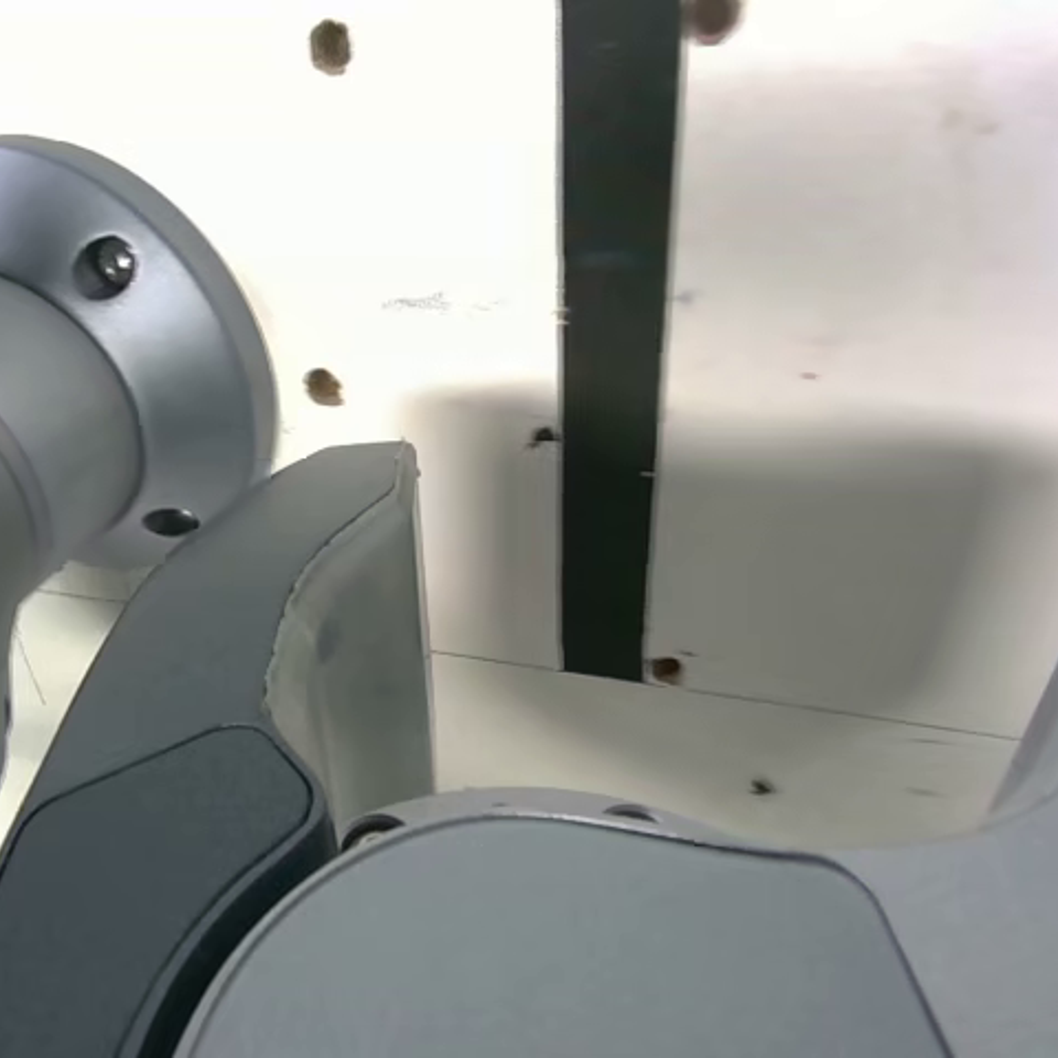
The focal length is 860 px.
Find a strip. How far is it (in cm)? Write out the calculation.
Pixel: (618, 329)
Edges: (561, 340), (665, 340)
Size in the image = 665 - 561 = 104 px
Real size: about 1.9 cm
Distance from the camera = focal length * real size / size in the image = 860 * 1.9 / 104 = 15.7 cm
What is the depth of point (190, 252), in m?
0.175
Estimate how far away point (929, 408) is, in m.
0.154
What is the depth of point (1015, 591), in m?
0.168
